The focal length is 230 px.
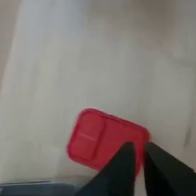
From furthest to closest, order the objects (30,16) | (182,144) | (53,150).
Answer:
(30,16), (53,150), (182,144)

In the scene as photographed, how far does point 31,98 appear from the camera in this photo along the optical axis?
0.293 meters

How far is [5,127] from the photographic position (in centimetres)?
29.2

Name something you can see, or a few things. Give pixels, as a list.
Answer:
- red-capped spice block (106, 138)

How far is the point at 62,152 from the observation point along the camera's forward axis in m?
0.276

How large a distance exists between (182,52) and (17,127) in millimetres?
222

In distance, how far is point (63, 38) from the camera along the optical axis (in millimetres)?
301

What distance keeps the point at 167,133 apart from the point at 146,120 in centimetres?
2.8

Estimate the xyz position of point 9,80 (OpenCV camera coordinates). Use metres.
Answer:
(-0.112, -0.022, 0.301)

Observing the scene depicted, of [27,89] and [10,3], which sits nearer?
[27,89]

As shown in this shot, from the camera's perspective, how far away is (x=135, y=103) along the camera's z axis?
0.899 ft

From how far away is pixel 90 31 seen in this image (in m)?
0.297

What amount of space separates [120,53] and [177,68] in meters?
0.071

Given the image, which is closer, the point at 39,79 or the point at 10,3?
the point at 39,79

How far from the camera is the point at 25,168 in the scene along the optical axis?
0.280 meters

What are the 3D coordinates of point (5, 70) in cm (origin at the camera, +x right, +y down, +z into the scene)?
(-11.7, -3.5, 30.5)

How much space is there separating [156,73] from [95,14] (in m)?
0.108

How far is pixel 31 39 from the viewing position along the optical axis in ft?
1.007
